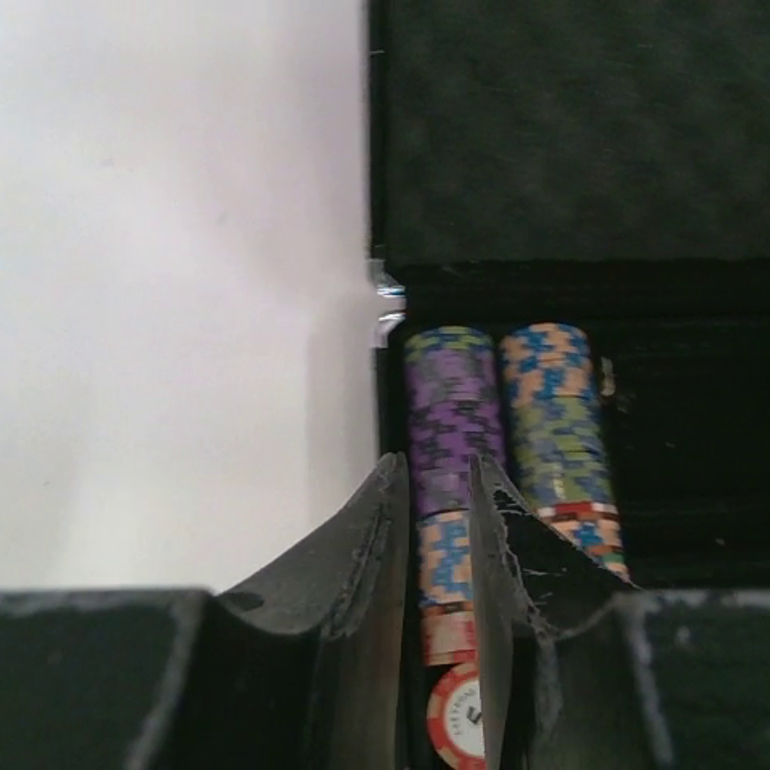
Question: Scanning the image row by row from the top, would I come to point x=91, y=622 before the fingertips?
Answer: no

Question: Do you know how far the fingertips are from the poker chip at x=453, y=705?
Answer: 15.0 centimetres

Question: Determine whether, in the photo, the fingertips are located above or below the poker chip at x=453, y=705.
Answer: above

